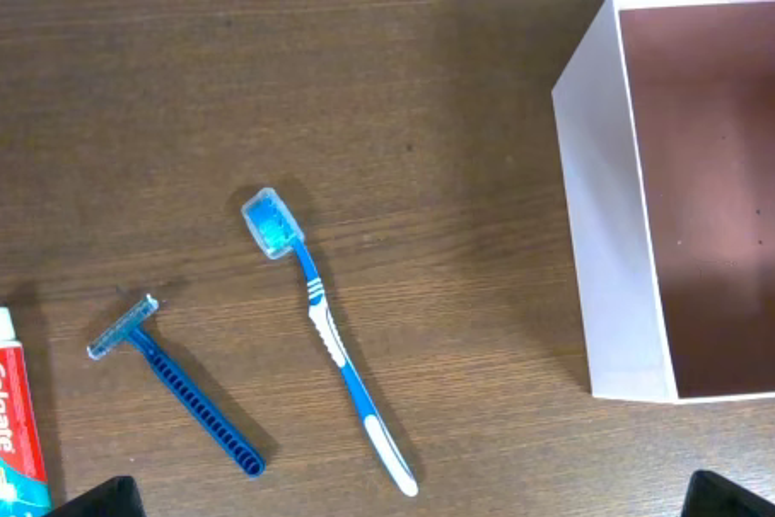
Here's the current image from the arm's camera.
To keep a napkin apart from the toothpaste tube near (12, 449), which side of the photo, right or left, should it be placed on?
right
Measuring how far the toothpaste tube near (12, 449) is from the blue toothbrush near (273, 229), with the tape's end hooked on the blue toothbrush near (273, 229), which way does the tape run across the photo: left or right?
left
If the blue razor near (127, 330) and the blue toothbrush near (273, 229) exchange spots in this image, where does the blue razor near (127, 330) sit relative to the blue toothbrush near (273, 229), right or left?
right
